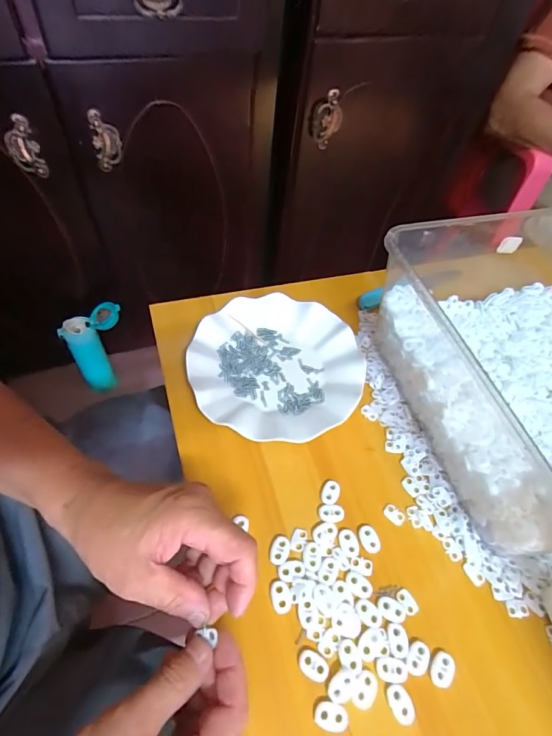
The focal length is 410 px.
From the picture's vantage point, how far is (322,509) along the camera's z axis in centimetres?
36.4

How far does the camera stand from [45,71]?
0.529m

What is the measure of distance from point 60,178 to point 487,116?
2.775ft

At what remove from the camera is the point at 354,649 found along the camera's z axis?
0.306 metres

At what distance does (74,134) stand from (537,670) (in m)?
0.811

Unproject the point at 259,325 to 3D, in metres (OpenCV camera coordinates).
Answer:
(-0.019, -0.049, 0.473)

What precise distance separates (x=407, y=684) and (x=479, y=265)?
20.31 inches

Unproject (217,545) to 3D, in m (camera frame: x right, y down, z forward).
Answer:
(-0.036, 0.111, 0.254)

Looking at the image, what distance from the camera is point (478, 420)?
0.372m

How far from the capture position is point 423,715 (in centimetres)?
29.0

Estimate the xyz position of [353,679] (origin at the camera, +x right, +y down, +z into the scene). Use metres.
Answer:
(0.056, 0.226, 0.295)

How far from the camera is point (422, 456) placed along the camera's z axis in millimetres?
400

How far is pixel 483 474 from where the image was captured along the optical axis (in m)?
0.337

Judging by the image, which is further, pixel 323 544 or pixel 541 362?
pixel 541 362

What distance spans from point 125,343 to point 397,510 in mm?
835

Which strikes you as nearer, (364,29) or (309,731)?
(309,731)

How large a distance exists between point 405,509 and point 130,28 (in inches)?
25.83

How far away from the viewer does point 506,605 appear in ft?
1.103

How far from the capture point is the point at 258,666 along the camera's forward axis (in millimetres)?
298

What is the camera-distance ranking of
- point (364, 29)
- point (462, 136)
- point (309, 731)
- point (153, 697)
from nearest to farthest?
point (153, 697) < point (309, 731) < point (364, 29) < point (462, 136)

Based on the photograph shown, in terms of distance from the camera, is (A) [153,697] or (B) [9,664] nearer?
(A) [153,697]

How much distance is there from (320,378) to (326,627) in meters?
0.230

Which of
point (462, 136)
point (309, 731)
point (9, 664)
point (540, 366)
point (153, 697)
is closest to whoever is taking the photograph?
point (153, 697)
